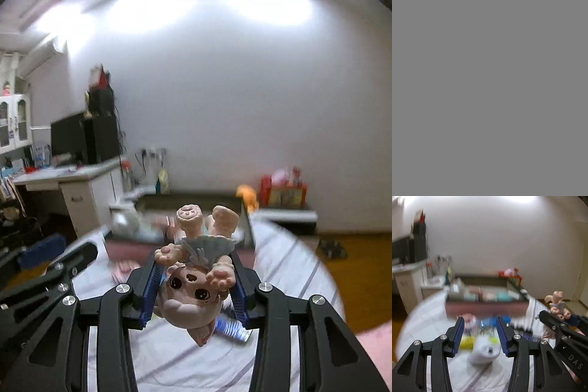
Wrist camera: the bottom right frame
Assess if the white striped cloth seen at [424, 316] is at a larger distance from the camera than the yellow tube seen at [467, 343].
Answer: Yes
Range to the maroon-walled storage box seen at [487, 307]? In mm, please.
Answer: Roughly 279 millimeters
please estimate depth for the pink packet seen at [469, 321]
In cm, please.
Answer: Roughly 23.0 centimeters
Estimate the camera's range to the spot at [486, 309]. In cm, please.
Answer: Roughly 28.2 centimeters
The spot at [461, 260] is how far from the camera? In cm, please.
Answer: Roughly 125.4 centimeters
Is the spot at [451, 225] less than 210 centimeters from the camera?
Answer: Yes
